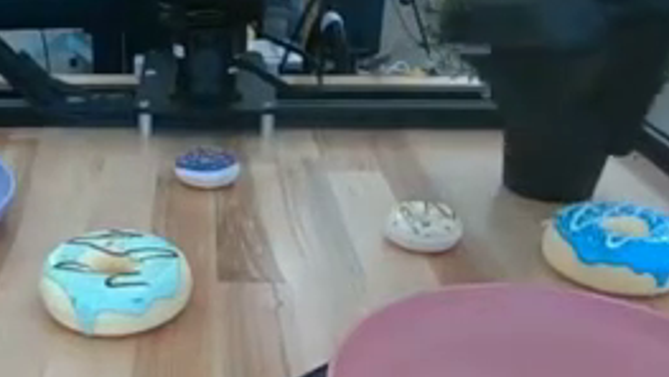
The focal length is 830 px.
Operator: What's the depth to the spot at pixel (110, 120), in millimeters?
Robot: 726 mm
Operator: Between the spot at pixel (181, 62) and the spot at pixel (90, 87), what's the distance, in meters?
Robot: 0.115 m
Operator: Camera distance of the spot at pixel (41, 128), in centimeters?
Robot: 70.5 cm
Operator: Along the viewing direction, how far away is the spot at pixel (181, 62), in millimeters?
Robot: 726 mm
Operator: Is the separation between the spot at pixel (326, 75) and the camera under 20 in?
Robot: Nope
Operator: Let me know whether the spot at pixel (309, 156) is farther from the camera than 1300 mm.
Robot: Nope
